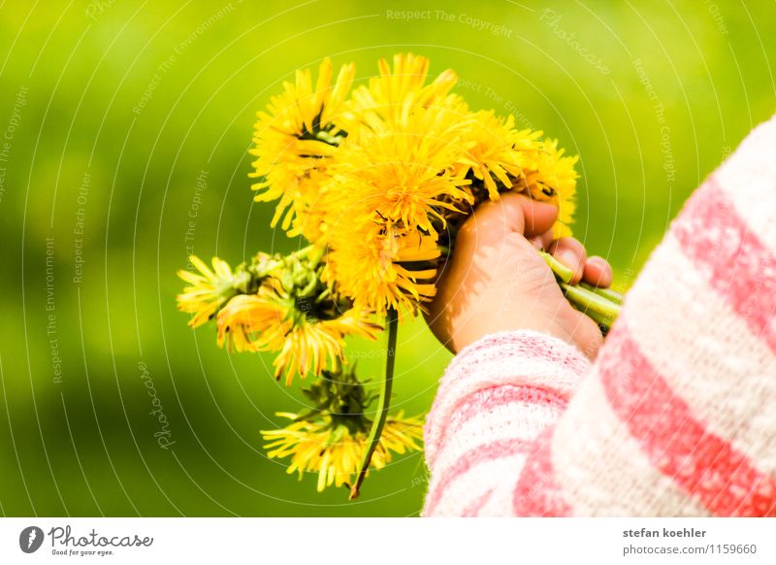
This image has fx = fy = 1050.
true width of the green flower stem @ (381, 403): 4 mm
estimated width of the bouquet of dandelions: 104 mm
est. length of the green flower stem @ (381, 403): 56 mm
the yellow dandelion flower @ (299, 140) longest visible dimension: 48 mm
